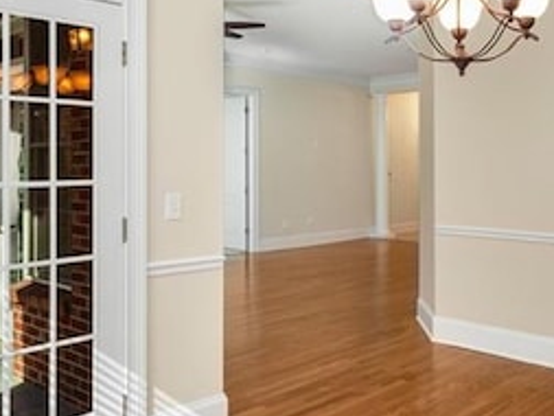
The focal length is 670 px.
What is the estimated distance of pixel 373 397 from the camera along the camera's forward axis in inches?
152

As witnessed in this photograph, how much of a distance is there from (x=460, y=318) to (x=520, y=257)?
0.67 meters

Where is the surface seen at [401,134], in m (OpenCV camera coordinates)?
(2.35, -1.37, 12.26)

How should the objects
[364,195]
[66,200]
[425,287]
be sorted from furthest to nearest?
[364,195] > [425,287] > [66,200]

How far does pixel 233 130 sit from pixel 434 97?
5603 millimetres

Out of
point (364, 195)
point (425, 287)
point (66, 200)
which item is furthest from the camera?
point (364, 195)

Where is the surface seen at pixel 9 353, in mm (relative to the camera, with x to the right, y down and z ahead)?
(-1018, 561, 2892)

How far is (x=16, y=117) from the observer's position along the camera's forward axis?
2842mm

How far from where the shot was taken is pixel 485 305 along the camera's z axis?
4.61 m

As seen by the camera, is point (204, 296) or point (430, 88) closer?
point (204, 296)

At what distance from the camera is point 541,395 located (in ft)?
12.3

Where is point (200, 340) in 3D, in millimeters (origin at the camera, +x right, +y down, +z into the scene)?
(-349, 639, 3440)

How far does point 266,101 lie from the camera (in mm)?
10042

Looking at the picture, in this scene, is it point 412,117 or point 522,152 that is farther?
point 412,117

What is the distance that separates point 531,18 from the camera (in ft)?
7.33

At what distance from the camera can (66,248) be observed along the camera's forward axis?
119 inches

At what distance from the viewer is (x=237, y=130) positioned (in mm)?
10147

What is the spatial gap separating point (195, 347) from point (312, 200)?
24.5 ft

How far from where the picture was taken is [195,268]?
3385 mm

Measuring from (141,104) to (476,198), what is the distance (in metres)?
2.55

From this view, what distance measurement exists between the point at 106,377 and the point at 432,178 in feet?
9.22

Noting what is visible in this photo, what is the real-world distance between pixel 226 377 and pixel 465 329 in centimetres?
169

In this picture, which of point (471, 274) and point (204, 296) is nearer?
point (204, 296)
